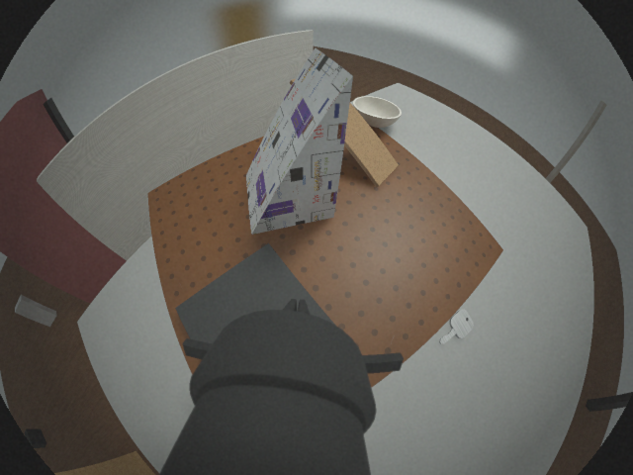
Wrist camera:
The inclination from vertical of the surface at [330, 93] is 31°.
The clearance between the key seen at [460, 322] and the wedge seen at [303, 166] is 17 centimetres.
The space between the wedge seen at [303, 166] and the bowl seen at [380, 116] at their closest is 12 centimetres.
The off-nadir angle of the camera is 29°.
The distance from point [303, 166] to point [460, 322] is 21 centimetres.
